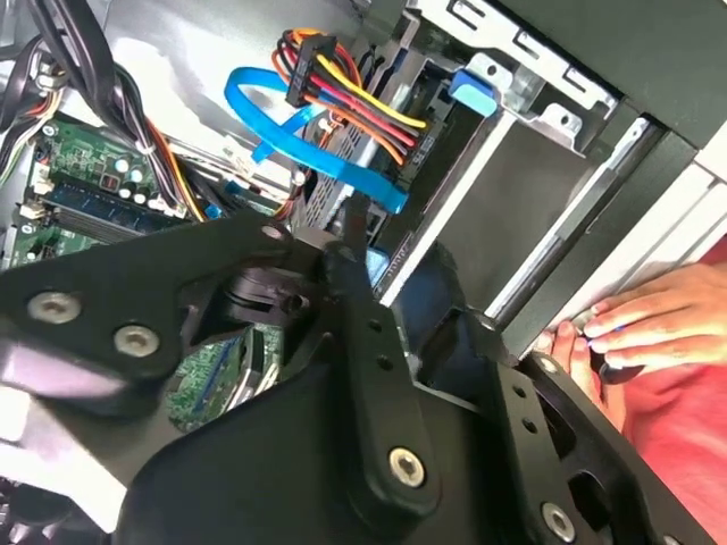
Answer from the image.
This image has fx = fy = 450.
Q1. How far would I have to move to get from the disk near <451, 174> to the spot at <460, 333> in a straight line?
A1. Best guess: 7.7 centimeters.

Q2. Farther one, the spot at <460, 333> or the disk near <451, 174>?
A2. I think the disk near <451, 174>.

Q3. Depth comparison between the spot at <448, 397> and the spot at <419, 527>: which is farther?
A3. It would be the spot at <448, 397>.

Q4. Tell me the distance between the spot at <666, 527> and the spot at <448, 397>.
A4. Estimated: 4.3 centimeters.

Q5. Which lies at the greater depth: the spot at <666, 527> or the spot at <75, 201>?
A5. The spot at <75, 201> is the farther one.

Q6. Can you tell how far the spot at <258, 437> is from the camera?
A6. The camera is 6.9 centimeters from the spot at <258, 437>.

